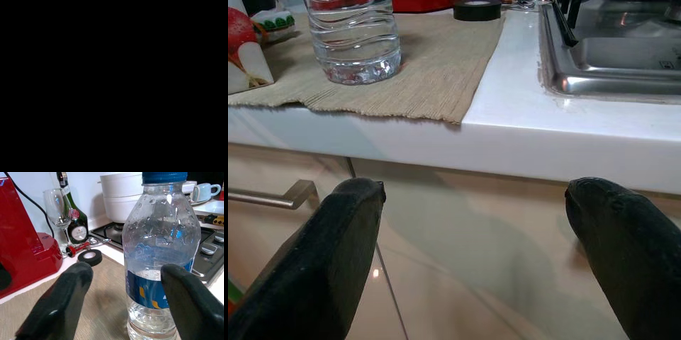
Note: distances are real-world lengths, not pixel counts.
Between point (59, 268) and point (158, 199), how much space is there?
1.206 ft

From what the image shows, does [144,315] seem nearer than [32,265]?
Yes

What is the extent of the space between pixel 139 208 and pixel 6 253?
32.9 cm

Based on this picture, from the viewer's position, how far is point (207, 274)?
296 mm

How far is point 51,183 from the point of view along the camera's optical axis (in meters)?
0.502

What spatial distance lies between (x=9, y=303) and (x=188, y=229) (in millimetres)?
373

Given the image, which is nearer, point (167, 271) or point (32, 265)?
point (167, 271)

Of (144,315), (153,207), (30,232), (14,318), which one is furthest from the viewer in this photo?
(30,232)

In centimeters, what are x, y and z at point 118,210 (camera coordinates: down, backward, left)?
(-16.9, -51.2, -2.1)

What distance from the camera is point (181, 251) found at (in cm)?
10.6

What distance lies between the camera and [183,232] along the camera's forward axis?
0.103 metres

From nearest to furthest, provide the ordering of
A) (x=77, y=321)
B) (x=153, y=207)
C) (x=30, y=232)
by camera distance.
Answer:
(x=77, y=321)
(x=153, y=207)
(x=30, y=232)

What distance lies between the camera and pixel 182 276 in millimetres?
76

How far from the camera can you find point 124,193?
1.556ft

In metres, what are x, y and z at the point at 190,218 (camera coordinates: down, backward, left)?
(-0.029, -0.104, -0.057)

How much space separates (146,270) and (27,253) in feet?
1.058

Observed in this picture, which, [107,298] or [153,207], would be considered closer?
[153,207]

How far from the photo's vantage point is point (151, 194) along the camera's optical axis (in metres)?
0.099

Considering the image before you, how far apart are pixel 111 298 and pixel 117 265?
118 millimetres

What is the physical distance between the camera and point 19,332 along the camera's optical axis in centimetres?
5.2

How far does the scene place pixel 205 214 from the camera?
0.592 meters

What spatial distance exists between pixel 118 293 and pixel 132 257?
7.58 inches

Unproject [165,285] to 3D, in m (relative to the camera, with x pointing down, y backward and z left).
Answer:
(0.019, -0.095, -0.035)
